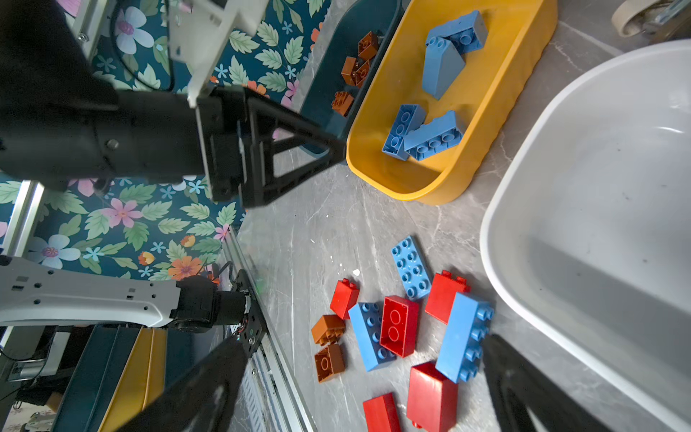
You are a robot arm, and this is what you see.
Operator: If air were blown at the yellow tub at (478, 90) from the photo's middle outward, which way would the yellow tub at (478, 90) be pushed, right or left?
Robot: Right.
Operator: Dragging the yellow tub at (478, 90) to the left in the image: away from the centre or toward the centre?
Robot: Toward the centre.
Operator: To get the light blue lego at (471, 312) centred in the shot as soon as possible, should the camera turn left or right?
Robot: Right.
